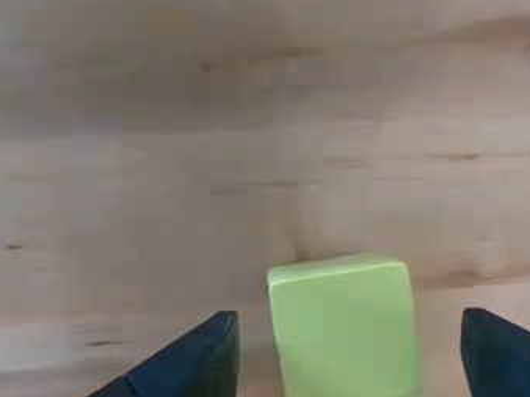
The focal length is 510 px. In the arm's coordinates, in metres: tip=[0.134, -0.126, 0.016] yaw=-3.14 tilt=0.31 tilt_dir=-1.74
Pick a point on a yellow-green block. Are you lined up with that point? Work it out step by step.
Yellow-green block: pixel (341, 298)
Spot straight below the gripper: (354, 325)
Error right in the image ≈ -0.003 m
Error up in the image ≈ 0.006 m
Image right, in the arm's axes = (cos(yaw), sin(yaw)) = (cos(-3.14), sin(-3.14)) = (-1.000, -0.002)
Image up, in the arm's axes = (-sin(yaw), cos(yaw)) = (0.002, -1.000)
Move = error right × image right + error up × image up = -0.003 × (-1.000, -0.002) + 0.006 × (0.002, -1.000) = (0.003, -0.006) m
Goal = tip + move = (0.134, -0.126) + (0.003, -0.006) = (0.137, -0.132) m
Distance to move = √(0.003² + (-0.006)²) = 0.007 m
Lined up (within 0.02 m)? 0.007 < 0.02, so yes
